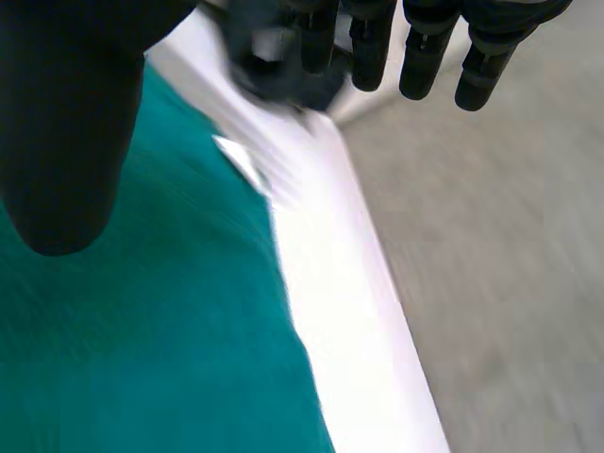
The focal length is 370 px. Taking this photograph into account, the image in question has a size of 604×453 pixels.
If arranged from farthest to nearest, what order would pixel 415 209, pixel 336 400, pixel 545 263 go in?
pixel 415 209, pixel 545 263, pixel 336 400

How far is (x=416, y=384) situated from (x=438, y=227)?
284mm

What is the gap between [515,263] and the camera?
0.599m

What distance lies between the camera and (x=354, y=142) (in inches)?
34.12

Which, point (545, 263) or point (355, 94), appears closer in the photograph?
point (545, 263)

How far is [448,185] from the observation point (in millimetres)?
707

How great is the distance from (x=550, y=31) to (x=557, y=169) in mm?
299

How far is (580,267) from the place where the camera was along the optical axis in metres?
0.551

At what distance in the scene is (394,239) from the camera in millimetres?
725

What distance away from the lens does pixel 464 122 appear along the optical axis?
0.737 metres

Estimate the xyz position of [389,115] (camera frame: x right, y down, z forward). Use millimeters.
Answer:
(205, -244, 842)

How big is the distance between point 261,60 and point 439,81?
0.525m

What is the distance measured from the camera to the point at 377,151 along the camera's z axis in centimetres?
82.2

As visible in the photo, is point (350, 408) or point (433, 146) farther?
point (433, 146)

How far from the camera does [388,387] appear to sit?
428 mm

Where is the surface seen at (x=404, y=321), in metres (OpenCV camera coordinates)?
(0.183, 0.170, 0.644)

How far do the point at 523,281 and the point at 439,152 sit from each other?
0.958ft
